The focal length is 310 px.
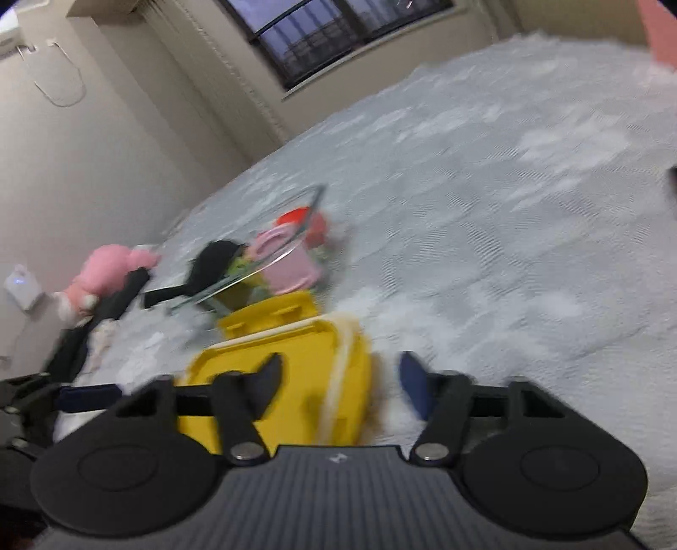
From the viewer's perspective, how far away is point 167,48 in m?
1.658

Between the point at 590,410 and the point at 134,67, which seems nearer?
the point at 590,410

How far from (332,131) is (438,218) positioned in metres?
0.768

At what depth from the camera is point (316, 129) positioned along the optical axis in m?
1.141

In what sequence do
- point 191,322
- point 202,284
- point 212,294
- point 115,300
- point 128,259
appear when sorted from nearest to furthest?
1. point 212,294
2. point 202,284
3. point 191,322
4. point 115,300
5. point 128,259

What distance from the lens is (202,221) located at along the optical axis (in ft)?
3.359

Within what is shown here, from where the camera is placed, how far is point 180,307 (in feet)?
0.914

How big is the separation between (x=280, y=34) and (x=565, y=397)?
8.254 feet

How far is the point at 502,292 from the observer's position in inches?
6.19

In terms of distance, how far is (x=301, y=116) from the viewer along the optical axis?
2.064m

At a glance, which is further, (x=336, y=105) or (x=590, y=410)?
(x=336, y=105)

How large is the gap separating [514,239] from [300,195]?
1.336 feet

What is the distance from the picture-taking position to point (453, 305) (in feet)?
0.563

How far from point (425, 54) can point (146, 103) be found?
1.842 m

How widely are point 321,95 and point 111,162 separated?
145.1cm

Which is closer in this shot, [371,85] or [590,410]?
[590,410]

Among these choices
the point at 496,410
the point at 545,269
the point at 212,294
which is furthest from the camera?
the point at 212,294

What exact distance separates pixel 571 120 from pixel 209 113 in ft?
7.976

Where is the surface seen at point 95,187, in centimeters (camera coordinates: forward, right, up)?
(117.5, -121.3, 48.6)

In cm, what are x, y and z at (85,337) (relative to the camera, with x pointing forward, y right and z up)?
(69.4, -73.9, -15.6)

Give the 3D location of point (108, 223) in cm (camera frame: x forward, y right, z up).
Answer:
(122.3, -112.8, 30.1)

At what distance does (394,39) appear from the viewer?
1.583m

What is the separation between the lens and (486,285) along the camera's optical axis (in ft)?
0.551
